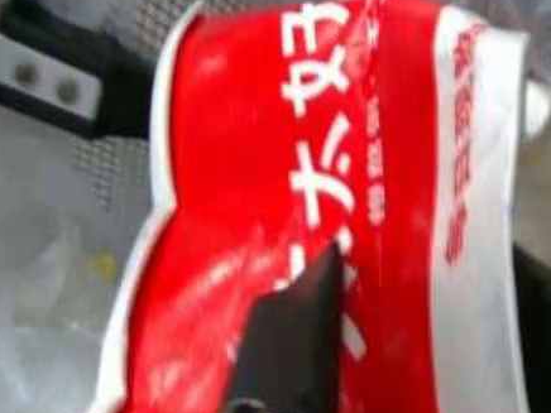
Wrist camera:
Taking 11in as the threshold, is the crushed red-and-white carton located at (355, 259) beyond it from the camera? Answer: no
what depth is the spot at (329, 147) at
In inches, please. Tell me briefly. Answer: Close to 5.8in.
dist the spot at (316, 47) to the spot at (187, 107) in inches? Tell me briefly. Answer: roughly 1.4in
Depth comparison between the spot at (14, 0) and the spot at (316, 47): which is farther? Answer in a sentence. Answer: My answer is the spot at (14, 0).
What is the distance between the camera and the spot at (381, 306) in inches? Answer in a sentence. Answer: The depth is 5.2in.
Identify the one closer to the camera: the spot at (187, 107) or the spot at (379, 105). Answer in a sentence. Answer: The spot at (379, 105) sits closer.
